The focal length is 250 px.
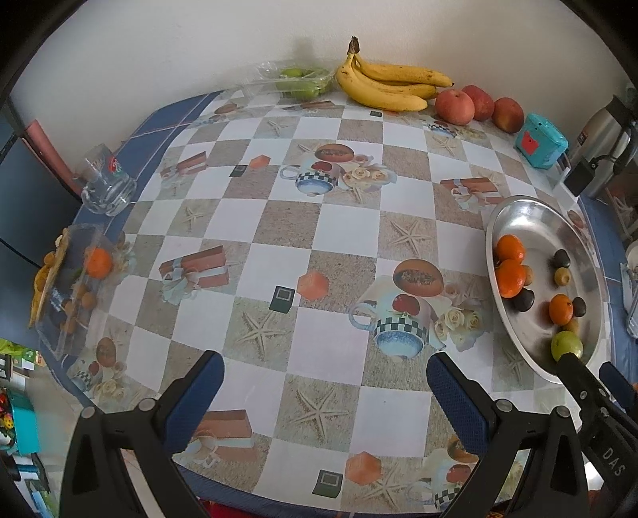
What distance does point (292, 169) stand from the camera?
0.978 ft

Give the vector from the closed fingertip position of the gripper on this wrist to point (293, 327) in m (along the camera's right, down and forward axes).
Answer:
(-0.027, 0.008, 0.091)

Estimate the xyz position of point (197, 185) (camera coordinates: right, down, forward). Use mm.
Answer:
(-182, -138, 304)

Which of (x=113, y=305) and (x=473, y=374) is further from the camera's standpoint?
(x=113, y=305)

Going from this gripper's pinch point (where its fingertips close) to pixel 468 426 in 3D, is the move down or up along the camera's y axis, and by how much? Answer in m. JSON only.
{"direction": "down", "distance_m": 0.018}

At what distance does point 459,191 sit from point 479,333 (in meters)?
0.18

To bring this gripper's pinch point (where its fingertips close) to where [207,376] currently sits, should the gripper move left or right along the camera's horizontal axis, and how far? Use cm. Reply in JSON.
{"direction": "left", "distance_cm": 4.8}

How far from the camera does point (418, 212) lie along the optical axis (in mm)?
262

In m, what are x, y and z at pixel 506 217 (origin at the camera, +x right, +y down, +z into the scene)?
(0.226, -0.077, 0.233)

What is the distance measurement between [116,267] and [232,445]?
29.3cm

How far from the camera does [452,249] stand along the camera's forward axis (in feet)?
0.79

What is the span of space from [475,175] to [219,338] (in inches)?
15.23

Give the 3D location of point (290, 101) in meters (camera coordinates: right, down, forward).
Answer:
(-0.064, -0.348, 0.380)

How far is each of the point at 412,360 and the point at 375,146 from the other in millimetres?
282

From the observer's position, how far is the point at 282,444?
179mm

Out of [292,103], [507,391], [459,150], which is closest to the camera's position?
[507,391]

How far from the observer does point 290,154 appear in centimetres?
31.1

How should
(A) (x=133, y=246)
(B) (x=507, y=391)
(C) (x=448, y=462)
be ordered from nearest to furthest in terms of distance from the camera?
(C) (x=448, y=462)
(B) (x=507, y=391)
(A) (x=133, y=246)

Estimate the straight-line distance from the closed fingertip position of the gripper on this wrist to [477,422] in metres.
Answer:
0.09

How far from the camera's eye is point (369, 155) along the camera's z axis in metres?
0.30

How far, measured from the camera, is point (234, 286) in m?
0.24

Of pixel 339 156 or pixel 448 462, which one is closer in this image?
pixel 448 462

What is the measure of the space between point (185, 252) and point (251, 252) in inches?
3.51

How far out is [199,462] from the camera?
0.17 metres

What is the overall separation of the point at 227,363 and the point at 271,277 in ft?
0.32

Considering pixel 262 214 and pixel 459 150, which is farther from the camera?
pixel 459 150

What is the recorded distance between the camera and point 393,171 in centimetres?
28.6
